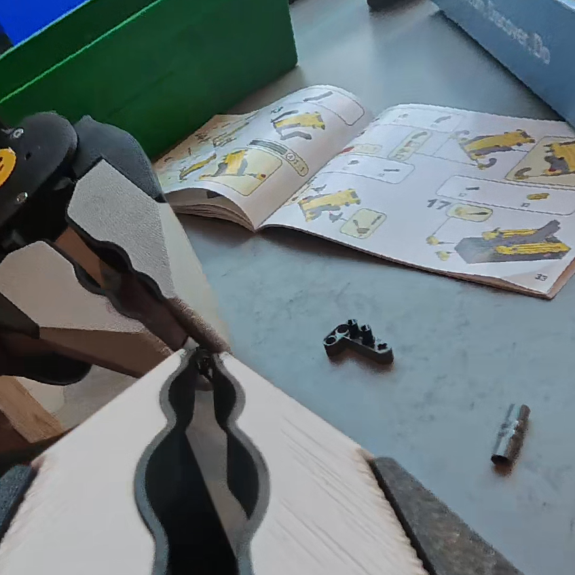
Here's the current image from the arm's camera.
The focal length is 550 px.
range to the open instruction booklet @ (404,185): 0.35 m
distance from camera to the surface at (249,398): 0.11 m
distance from camera to the surface at (91,218): 0.19 m
the surface at (62,483) depth: 0.08 m
Euclidean the open instruction booklet @ (404,185)–the surface at (315,541): 0.29 m
farther object (the surface at (337,337) | the surface at (315,541)): the surface at (337,337)
depth of the surface at (438,175): 0.34 m
the surface at (72,318) camera distance: 0.17 m
